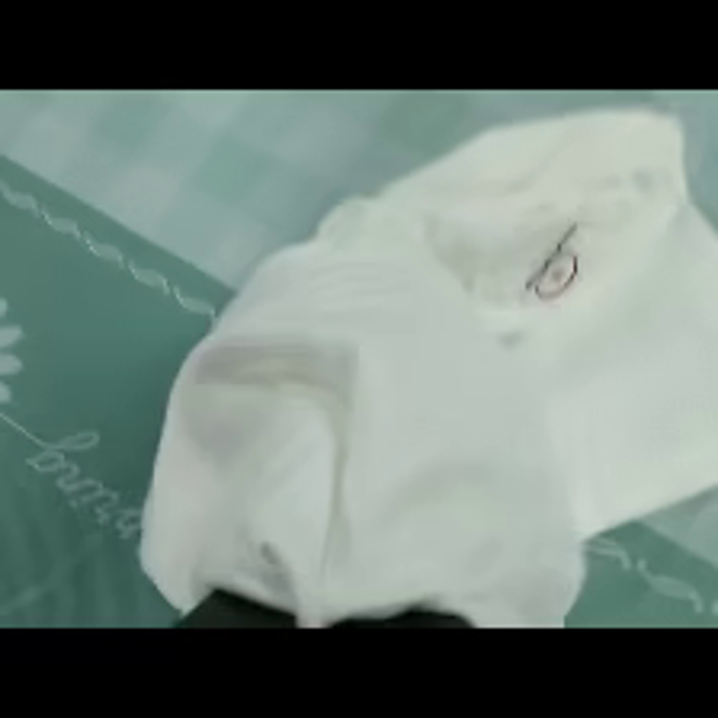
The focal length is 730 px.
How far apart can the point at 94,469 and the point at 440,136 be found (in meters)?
0.27

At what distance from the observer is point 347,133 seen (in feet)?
1.36

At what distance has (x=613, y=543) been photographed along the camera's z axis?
340 mm

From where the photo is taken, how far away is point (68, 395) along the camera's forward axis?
43.0 centimetres

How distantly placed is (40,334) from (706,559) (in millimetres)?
374

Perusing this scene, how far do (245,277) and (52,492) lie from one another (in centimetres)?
16.5

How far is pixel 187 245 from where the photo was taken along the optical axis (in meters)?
0.43

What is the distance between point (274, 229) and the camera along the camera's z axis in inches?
16.32

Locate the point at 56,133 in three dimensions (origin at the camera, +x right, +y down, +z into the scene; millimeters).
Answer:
(-162, -170, 468)

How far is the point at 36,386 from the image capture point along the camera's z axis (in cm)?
43.6

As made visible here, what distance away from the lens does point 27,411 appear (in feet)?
1.43

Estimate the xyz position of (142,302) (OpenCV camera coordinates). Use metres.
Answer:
(-0.099, -0.057, 0.429)

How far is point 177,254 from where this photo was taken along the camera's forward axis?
43.0cm

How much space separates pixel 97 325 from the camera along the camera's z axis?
0.43 m

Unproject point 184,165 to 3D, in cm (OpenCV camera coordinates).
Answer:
(-7.6, -14.1, 44.0)

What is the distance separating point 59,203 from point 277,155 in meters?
0.14

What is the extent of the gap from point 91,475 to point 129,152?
0.20 m

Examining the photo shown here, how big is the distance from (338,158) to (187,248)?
101 mm
